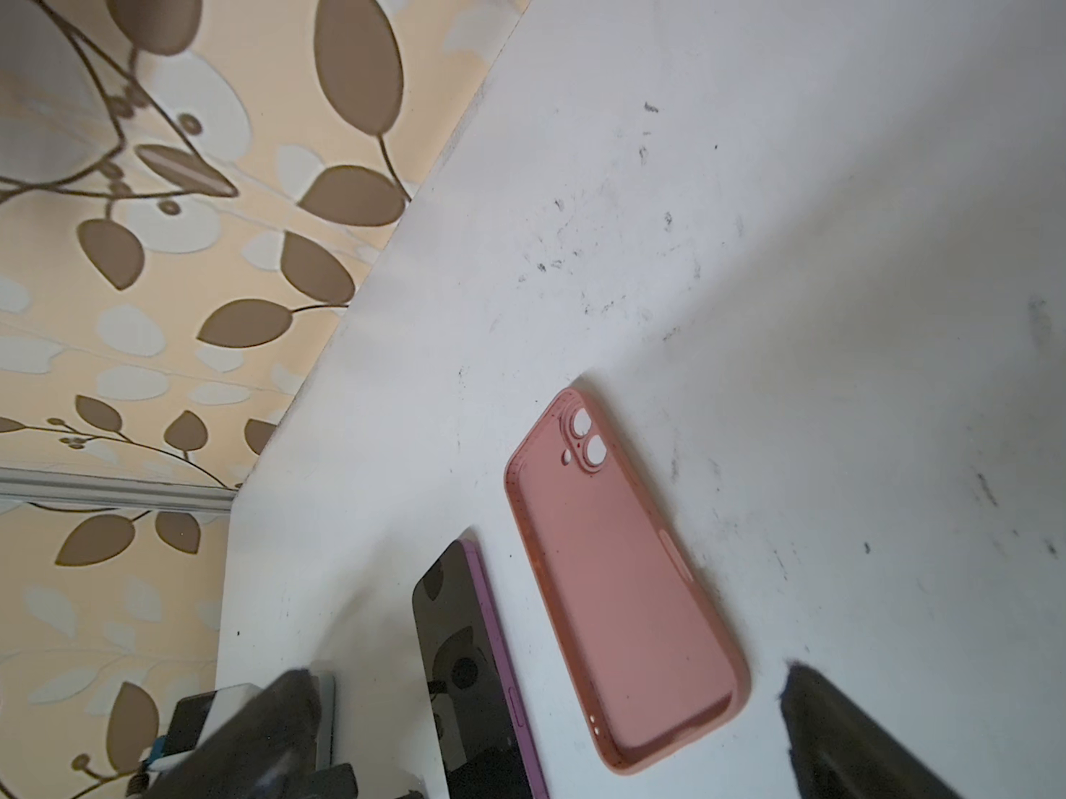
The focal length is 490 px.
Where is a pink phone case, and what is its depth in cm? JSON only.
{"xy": [653, 657], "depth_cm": 19.3}
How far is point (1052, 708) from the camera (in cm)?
11.6
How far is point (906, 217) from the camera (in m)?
0.16
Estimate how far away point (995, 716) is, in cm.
12.2
